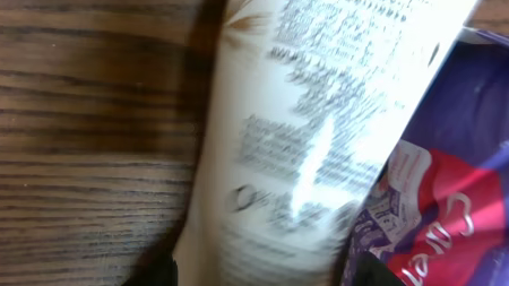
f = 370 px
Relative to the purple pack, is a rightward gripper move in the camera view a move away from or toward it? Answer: toward
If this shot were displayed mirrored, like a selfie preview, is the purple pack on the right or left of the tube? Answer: left
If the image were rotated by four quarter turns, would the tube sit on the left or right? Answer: right
